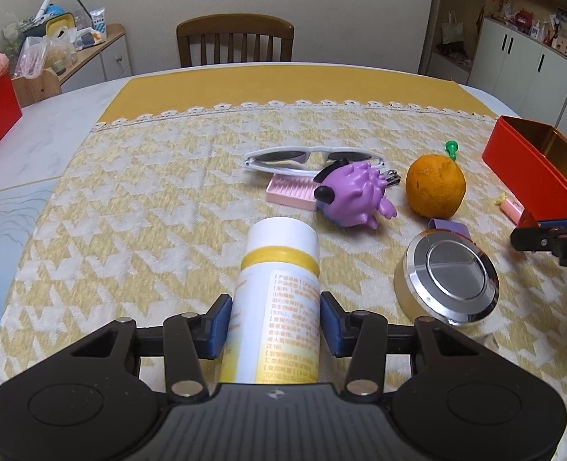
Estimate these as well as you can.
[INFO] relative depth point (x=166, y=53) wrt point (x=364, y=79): 20.0in
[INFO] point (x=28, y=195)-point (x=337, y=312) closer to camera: Point (x=337, y=312)
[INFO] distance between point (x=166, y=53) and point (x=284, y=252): 46.4in
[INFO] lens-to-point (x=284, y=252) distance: 5.7in
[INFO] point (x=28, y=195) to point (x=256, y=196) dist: 10.5in
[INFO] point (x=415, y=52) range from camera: 44.4in
